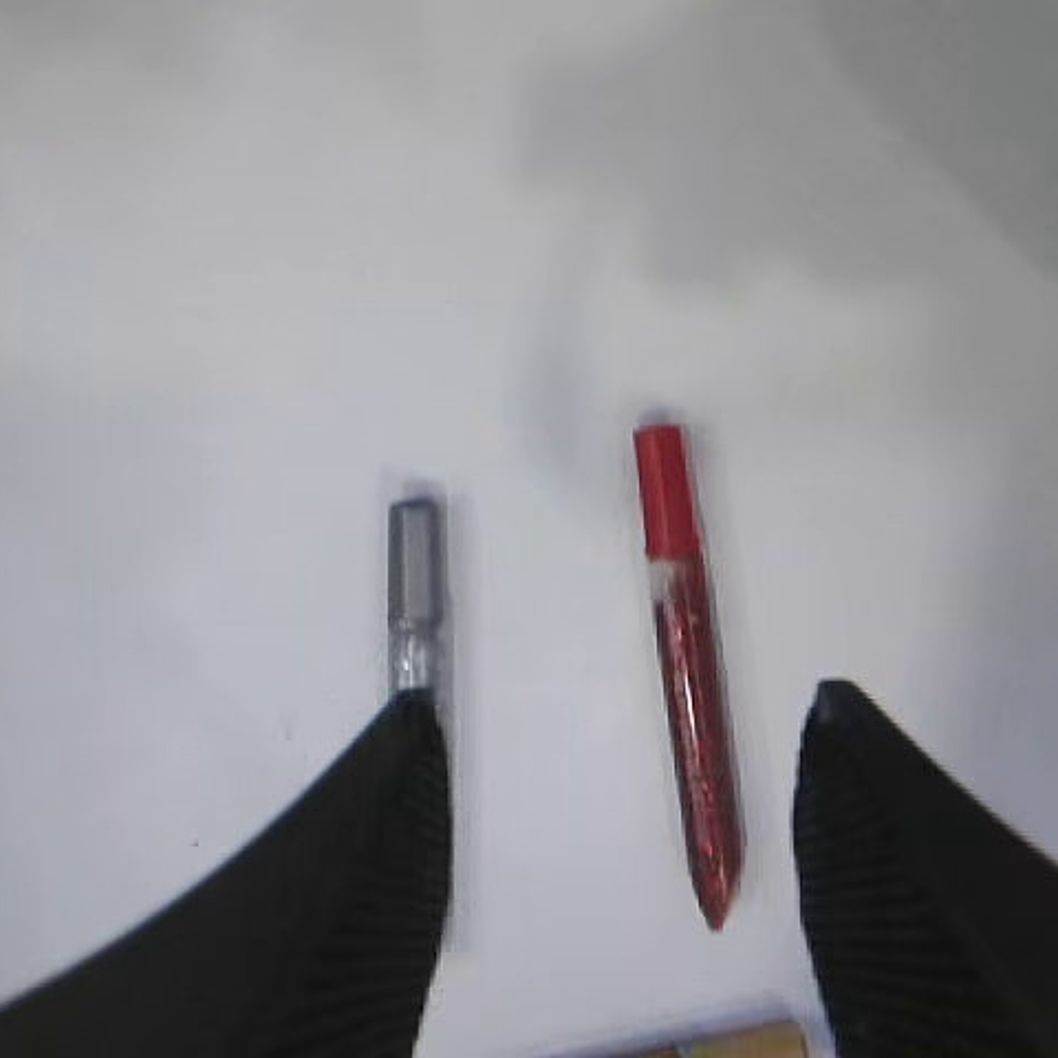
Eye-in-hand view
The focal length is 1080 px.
For the red glue pen at pixel (682, 660), the width is 16 millimetres.
The real-world distance between the silver glue pen at pixel (413, 594) and the red glue pen at pixel (682, 660) is approximately 68 millimetres.
The span of the red glue pen at pixel (682, 660) along its longest direction is 123 millimetres.
The estimated depth of the silver glue pen at pixel (413, 594) from the camera is 268 millimetres.
